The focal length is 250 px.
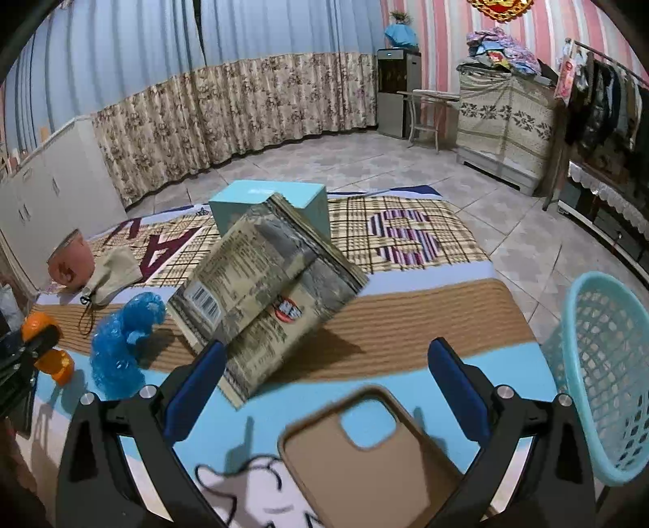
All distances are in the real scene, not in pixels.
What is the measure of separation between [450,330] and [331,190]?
133.4 centimetres

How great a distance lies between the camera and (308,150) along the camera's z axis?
2059 millimetres

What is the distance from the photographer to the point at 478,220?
110.7cm

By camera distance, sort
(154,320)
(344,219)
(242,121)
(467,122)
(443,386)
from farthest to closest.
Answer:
1. (242,121)
2. (467,122)
3. (344,219)
4. (154,320)
5. (443,386)

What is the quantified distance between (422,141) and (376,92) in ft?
2.607

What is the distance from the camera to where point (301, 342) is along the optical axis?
5.67 inches

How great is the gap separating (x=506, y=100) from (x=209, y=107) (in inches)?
89.39

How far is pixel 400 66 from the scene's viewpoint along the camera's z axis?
180.1 cm

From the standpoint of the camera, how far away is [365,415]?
0.130m

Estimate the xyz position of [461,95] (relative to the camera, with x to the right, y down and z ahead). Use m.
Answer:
(1.052, -1.322, 1.386)

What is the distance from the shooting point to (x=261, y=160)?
77.81 inches

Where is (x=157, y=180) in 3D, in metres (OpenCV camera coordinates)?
(-1.453, -0.743, 1.723)

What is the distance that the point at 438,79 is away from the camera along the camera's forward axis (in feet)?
5.882

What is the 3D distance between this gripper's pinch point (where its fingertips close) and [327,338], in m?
0.050

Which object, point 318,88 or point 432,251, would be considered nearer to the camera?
point 432,251

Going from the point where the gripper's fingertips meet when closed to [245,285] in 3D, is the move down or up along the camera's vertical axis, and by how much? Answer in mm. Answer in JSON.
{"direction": "up", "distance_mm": 25}

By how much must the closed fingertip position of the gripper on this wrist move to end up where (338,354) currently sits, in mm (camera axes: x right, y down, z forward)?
(8, 24, 36)

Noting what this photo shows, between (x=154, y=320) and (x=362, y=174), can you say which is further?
(x=362, y=174)

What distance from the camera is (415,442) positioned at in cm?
11.1

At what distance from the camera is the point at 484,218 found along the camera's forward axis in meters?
1.120

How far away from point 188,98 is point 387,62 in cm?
193.6

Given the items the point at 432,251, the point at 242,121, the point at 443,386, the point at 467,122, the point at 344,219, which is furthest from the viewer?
the point at 242,121

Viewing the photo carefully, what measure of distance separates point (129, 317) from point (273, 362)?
0.394 ft

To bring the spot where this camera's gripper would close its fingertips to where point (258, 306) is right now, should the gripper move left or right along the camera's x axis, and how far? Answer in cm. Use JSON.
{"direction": "left", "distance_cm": 4.3}

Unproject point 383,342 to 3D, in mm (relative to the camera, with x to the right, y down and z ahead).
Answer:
(41, 54, 169)

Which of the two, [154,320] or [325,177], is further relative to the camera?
[325,177]

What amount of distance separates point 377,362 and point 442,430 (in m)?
0.065
